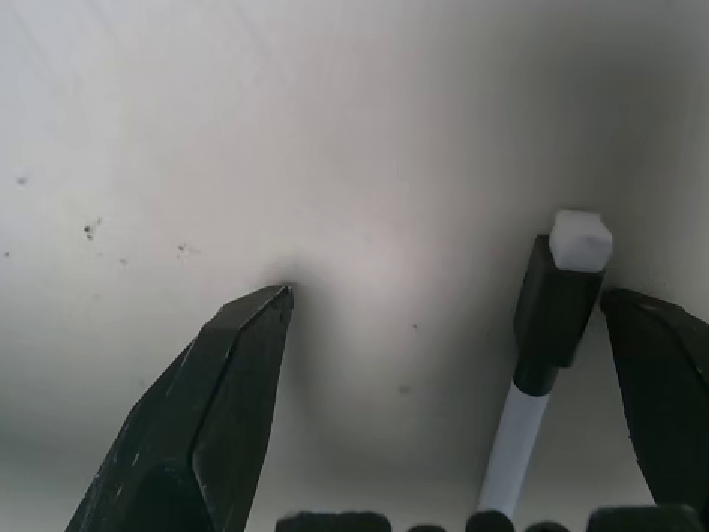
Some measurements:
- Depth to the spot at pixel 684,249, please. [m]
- 0.101 meters.
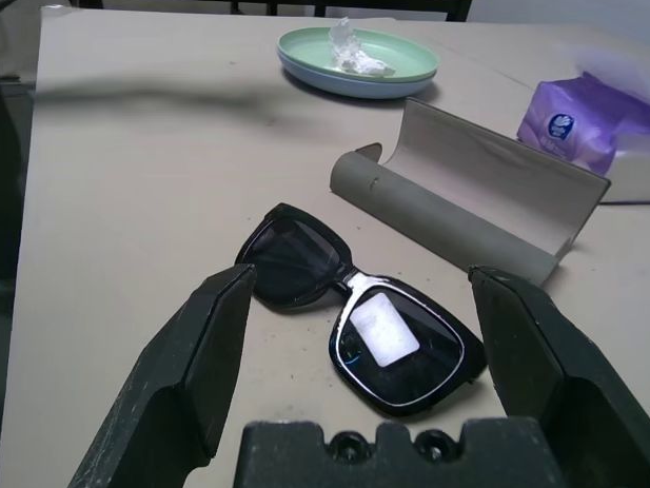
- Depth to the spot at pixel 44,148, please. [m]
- 0.278 meters.
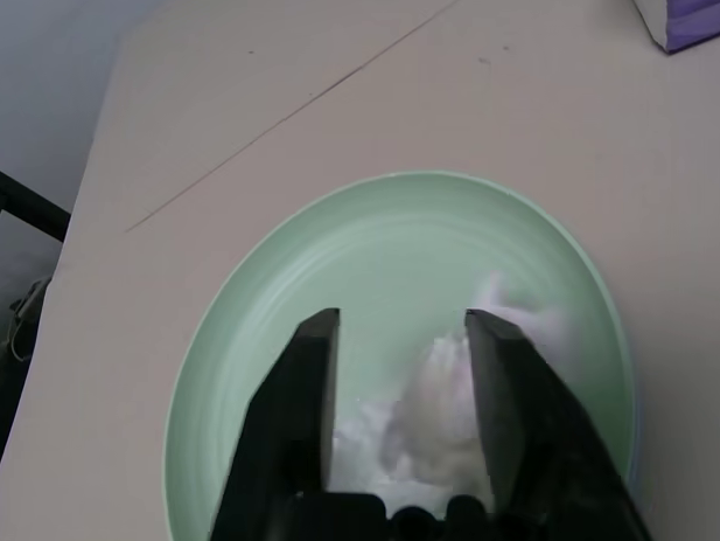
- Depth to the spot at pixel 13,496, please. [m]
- 0.309 meters.
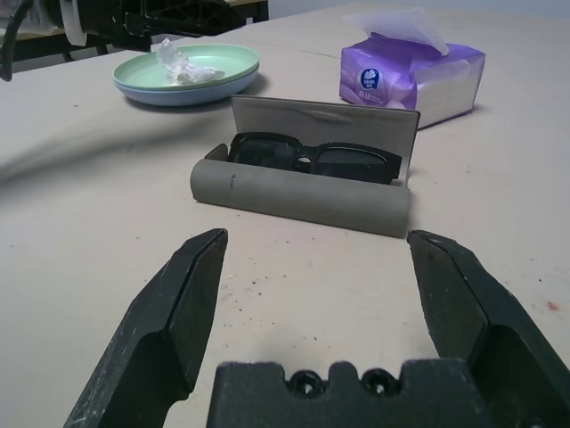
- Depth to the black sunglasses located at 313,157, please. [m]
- 0.265 meters.
